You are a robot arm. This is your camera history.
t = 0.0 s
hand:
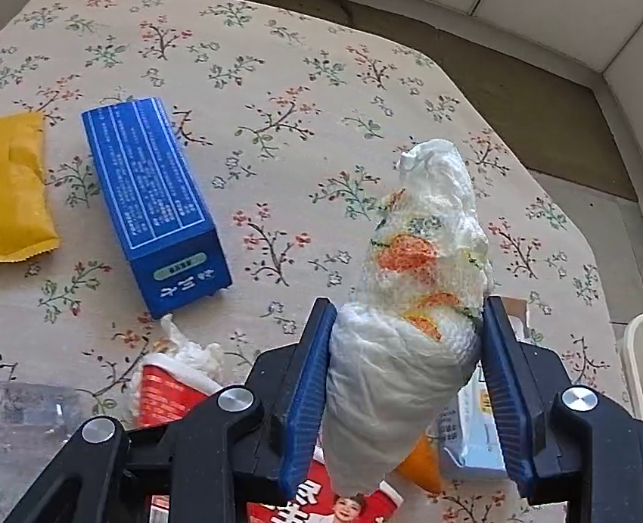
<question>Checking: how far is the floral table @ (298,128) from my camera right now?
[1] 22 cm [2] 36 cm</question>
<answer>[2] 36 cm</answer>
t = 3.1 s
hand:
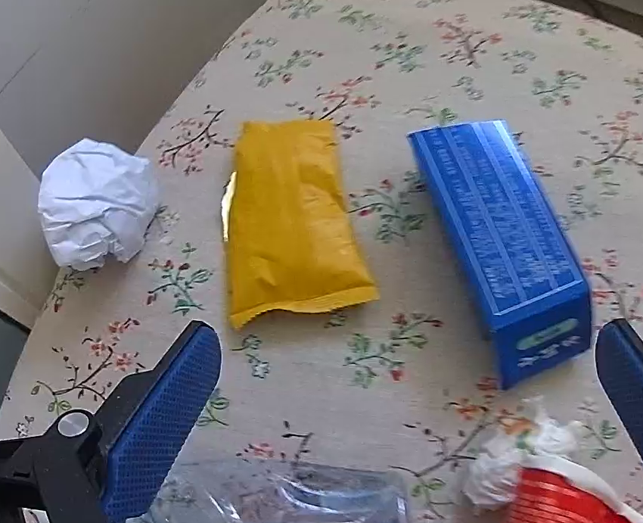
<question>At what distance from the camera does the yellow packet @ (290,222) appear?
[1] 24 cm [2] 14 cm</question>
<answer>[1] 24 cm</answer>
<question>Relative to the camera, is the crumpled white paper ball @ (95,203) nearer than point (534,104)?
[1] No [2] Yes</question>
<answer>[2] Yes</answer>
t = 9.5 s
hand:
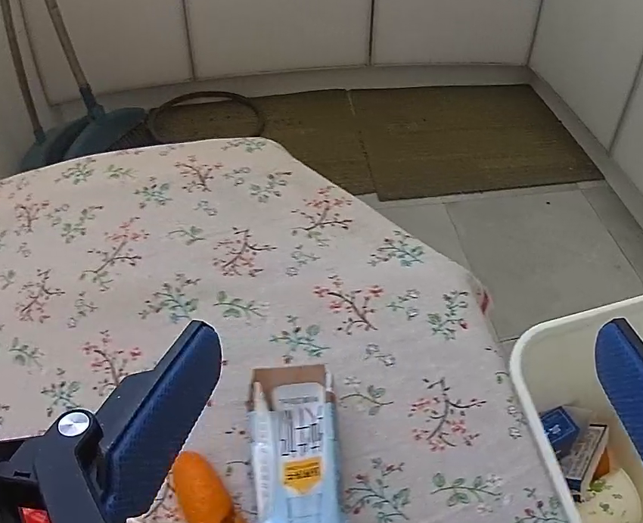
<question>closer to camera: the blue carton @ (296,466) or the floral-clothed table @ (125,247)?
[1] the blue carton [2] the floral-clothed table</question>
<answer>[1] the blue carton</answer>
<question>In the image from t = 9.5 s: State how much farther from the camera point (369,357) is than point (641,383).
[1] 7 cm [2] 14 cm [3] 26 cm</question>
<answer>[3] 26 cm</answer>
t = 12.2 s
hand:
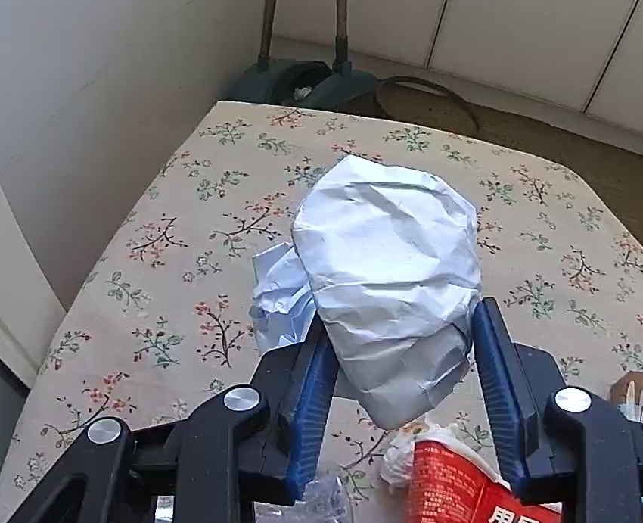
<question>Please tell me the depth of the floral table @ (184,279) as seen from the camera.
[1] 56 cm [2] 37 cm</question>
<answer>[2] 37 cm</answer>
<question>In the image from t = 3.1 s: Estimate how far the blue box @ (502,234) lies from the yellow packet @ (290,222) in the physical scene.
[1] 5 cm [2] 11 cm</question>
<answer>[2] 11 cm</answer>
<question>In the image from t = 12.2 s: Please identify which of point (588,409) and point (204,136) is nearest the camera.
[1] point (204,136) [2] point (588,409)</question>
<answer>[2] point (588,409)</answer>
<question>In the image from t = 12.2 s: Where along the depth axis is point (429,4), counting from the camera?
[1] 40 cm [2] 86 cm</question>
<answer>[2] 86 cm</answer>
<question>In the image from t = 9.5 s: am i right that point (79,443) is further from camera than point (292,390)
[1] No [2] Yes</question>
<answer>[1] No</answer>
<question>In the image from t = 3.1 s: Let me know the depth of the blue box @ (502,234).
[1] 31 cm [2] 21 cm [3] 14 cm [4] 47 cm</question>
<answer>[2] 21 cm</answer>
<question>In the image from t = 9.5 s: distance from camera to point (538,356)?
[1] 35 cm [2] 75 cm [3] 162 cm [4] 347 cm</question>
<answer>[1] 35 cm</answer>
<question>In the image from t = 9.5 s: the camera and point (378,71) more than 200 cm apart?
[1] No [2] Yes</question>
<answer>[1] No</answer>
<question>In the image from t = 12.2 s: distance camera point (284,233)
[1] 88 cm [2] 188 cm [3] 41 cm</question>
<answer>[3] 41 cm</answer>
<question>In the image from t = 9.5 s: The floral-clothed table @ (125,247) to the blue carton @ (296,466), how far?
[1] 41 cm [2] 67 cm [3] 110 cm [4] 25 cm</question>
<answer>[4] 25 cm</answer>
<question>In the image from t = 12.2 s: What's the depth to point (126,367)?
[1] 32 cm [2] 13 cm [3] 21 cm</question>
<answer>[1] 32 cm</answer>
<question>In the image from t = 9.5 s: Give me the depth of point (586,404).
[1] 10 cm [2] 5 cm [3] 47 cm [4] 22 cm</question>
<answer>[3] 47 cm</answer>
